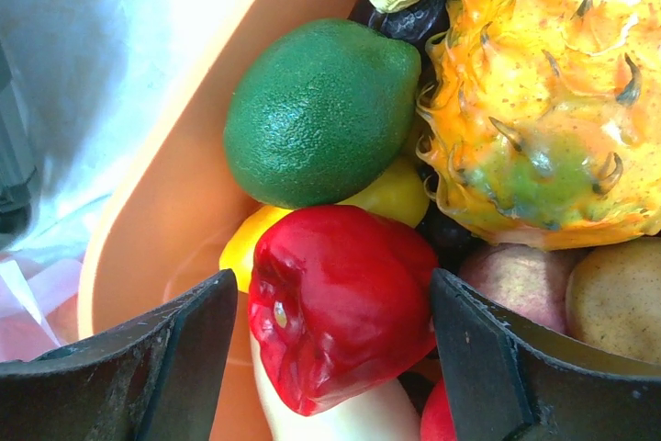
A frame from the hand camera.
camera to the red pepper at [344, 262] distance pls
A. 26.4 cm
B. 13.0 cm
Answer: B. 13.0 cm
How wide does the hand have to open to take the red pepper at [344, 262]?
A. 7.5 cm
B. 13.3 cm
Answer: A. 7.5 cm
